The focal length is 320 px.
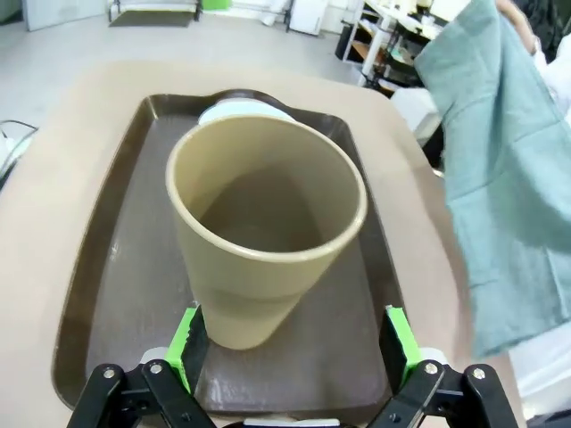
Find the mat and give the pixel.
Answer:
(508, 178)

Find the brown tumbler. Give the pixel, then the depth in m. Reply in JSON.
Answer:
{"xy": [268, 232], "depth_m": 0.217}

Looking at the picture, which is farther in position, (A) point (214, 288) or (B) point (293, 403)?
(B) point (293, 403)

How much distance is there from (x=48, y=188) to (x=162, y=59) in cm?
238.5

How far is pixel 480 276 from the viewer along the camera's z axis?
0.911 feet

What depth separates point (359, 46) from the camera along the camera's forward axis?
2673mm

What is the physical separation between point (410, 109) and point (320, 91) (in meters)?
1.784

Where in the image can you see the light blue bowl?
(241,111)

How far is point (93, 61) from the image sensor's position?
204.5 centimetres

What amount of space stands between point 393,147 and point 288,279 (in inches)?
16.03

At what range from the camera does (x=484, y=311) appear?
10.36 inches

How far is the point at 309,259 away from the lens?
12.0 cm

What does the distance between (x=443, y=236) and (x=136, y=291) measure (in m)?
0.351

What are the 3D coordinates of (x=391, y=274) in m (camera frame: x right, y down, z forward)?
(0.096, 0.050, 0.293)

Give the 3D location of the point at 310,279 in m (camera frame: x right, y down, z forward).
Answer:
(0.009, 0.027, 0.145)

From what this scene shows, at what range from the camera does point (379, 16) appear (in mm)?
2451

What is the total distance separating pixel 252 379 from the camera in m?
0.223

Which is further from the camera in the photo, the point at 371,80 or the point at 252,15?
the point at 252,15

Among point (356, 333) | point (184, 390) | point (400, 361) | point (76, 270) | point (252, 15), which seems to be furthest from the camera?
point (252, 15)

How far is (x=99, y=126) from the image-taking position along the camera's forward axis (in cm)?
36.8
